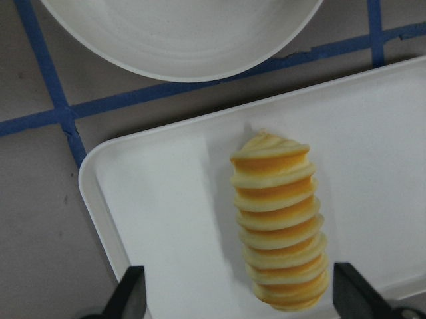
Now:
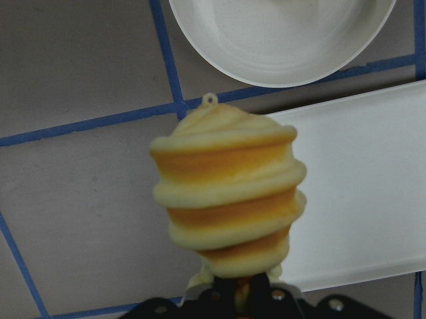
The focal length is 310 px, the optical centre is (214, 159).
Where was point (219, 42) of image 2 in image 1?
[109, 21]
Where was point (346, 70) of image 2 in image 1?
[286, 57]
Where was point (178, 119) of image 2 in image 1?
[64, 131]
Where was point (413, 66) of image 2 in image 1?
[369, 49]
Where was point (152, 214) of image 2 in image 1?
[45, 263]
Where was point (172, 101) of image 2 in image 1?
[51, 107]
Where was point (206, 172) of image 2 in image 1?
moved
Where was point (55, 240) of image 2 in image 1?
out of view
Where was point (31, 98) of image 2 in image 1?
out of view
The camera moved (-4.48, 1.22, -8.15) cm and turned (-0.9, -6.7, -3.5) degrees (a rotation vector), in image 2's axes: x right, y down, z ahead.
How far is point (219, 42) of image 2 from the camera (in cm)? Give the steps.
Match in image 1: (109, 21)
Lens distortion: small
Without the rotation = (109, 21) rotated by (0.9, 6.7, 3.5) degrees = (156, 14)
Parallax in x = 156 - 219 = -63 px
Pixels from centre = 156 - 214 = -58 px
Depth = (focal length * move right - pixels from centre * move ahead) / parallax = (310 * (-4.48) - (-58) * (-8.15)) / (-63) = (-1388.8 - 472.7) / (-63) = -1861.5 / (-63) = 29.5 cm
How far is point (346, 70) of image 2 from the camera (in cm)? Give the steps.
Match in image 1: (286, 57)
Lens distortion: small
Without the rotation = (286, 57) rotated by (0.9, 6.7, 3.5) degrees = (333, 54)
Parallax in y = 54 - 70 = -16 px
Pixels from centre = 54 - 159 = -105 px
Depth = (focal length * move down - pixels from centre * move ahead) / parallax = (310 * 1.22 - (-105) * (-8.15)) / (-16) = (378.2 - 855.75) / (-16) = -477.55 / (-16) = 29.8 cm
